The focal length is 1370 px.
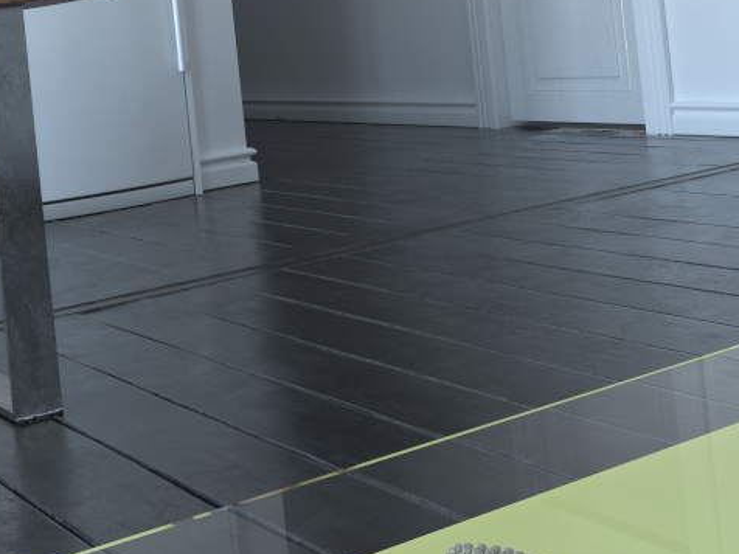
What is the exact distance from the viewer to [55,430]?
2.15m

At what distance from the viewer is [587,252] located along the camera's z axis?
10.3ft

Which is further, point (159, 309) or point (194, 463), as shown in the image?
point (159, 309)

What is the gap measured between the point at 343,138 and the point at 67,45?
1.91 m

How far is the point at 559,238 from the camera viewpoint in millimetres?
3326

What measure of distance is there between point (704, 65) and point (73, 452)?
11.2ft

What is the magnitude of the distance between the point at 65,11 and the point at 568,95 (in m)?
2.19

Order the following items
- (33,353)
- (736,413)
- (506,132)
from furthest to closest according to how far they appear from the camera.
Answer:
1. (736,413)
2. (506,132)
3. (33,353)

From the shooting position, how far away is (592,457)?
7.78m

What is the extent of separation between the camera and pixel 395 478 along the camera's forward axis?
7.77 meters

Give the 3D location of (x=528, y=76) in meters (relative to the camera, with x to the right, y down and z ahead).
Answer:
(0.66, -0.82, 5.69)

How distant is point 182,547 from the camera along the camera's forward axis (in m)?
7.92

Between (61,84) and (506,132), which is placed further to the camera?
(506,132)

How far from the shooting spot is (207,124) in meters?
4.67

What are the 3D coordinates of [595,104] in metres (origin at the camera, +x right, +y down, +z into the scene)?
(0.88, -0.67, 5.43)

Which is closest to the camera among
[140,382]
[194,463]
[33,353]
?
[194,463]

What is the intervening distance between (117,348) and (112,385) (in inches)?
10.3

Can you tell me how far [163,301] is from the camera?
2.99 meters

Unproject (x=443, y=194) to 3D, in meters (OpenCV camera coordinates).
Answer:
(0.22, -0.24, 4.14)

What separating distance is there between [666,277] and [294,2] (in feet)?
14.2

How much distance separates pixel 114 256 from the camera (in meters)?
3.57

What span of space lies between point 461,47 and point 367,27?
0.67 meters
